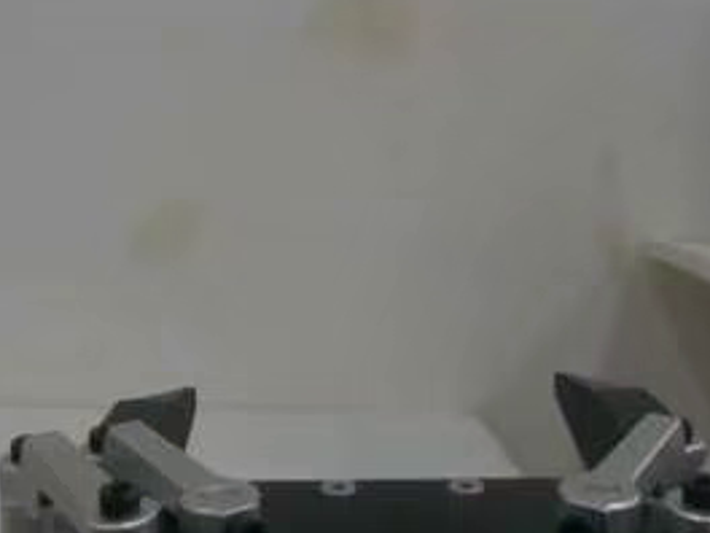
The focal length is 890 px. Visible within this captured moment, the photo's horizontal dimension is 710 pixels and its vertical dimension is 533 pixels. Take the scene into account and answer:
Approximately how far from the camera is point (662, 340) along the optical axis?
0.763 metres

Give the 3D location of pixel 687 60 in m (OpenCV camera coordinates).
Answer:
(0.273, -0.170, 0.722)

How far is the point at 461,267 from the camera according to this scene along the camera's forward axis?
725mm

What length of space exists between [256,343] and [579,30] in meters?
0.359

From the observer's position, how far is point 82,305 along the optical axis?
2.243 feet

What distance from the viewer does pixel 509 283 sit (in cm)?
73.4

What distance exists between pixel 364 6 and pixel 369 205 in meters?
0.155

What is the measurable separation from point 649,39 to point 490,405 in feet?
1.075

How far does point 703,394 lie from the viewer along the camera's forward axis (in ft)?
2.535

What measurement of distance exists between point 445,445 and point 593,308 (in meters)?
0.182

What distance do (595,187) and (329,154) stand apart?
222 mm

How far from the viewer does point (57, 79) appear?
25.57 inches

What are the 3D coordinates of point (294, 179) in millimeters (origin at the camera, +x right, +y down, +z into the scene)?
(-48, -69, 690)

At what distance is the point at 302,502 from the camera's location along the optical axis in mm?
166

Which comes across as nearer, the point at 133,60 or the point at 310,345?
the point at 133,60

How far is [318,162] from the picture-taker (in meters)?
0.691

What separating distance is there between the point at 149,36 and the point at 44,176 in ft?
0.433

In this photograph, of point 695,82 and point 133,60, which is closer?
point 133,60

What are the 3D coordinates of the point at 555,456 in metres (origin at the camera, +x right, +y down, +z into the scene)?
(0.169, 0.159, 0.766)

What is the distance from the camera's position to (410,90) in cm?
69.1
